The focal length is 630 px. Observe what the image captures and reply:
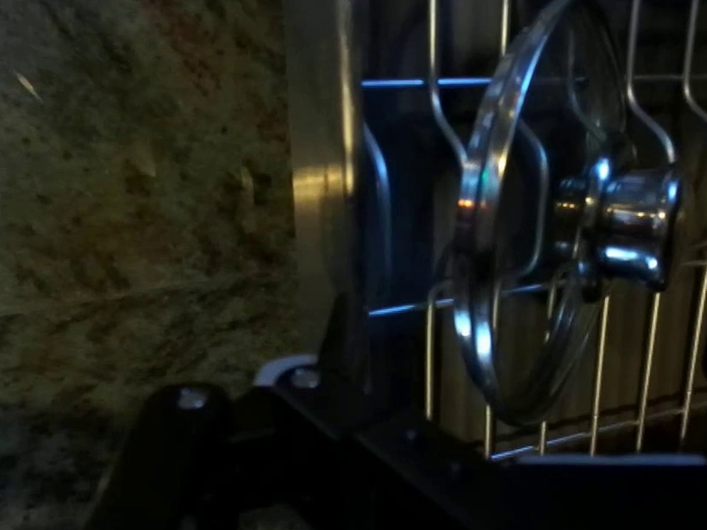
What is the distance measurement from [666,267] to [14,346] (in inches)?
9.90

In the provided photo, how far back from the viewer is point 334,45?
0.154 meters

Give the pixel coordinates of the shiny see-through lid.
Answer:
(479, 319)

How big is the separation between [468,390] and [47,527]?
200 millimetres

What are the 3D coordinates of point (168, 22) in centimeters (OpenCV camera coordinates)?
(-7.1, -9.3, 25.0)

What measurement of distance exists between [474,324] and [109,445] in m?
0.197

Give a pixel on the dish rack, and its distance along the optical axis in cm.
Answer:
(320, 138), 17.8 cm

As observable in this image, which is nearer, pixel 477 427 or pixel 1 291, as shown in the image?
pixel 1 291

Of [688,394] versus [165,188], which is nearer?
[165,188]

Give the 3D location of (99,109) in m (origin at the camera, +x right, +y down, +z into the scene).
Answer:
(-0.097, -0.060, 0.253)

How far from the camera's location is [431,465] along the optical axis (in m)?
0.087

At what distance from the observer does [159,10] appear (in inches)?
9.75

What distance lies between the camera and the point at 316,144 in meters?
0.184

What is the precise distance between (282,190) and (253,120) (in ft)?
0.106

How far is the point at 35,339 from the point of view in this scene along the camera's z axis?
0.274 metres

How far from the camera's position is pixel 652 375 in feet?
1.064

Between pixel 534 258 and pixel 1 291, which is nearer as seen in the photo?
pixel 534 258

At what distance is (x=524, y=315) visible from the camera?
0.292 meters

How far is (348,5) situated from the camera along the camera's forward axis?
14.9 centimetres
